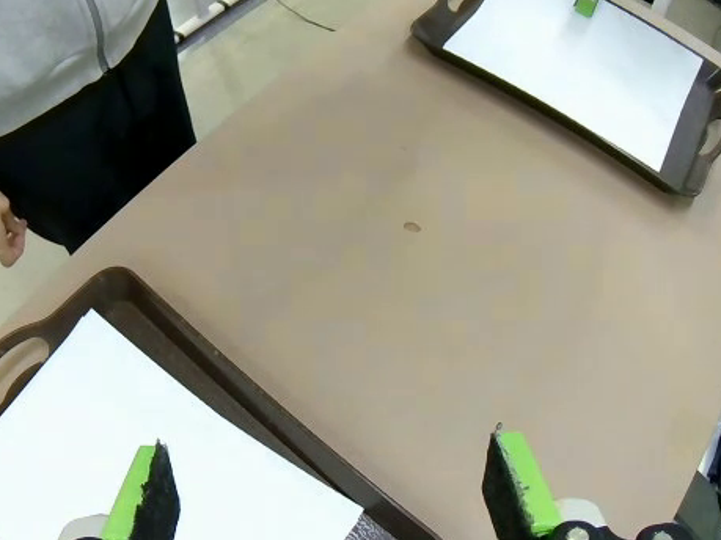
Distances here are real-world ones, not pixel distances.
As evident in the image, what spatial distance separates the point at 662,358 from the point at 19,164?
2.495ft

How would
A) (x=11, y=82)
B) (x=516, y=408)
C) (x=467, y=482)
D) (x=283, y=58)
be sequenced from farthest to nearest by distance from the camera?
(x=283, y=58)
(x=11, y=82)
(x=516, y=408)
(x=467, y=482)

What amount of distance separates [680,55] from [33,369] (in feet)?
2.865

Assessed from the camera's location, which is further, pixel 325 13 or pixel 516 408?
pixel 325 13

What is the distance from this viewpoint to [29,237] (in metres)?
1.515

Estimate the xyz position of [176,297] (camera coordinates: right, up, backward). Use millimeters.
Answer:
(-166, -25, -497)

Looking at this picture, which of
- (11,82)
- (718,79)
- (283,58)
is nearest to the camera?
(11,82)

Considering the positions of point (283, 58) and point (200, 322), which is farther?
point (283, 58)

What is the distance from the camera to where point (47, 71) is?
533mm

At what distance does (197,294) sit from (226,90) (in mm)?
1510

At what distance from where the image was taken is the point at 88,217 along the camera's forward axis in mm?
763

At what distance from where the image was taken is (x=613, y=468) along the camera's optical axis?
0.440 meters

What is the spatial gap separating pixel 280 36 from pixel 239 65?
0.670ft

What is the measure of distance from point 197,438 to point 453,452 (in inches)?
8.22

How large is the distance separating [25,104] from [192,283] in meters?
0.307

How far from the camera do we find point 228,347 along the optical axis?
477mm

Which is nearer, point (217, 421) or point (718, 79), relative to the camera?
point (217, 421)

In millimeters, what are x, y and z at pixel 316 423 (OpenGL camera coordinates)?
(-35, -125, -451)

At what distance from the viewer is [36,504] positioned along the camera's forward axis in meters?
0.393

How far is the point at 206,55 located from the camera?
1921 mm

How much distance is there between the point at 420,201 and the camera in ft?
1.825

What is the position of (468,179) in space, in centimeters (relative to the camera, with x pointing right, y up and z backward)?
(11.2, 9.2, -57.2)

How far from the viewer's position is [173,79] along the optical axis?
0.772 meters
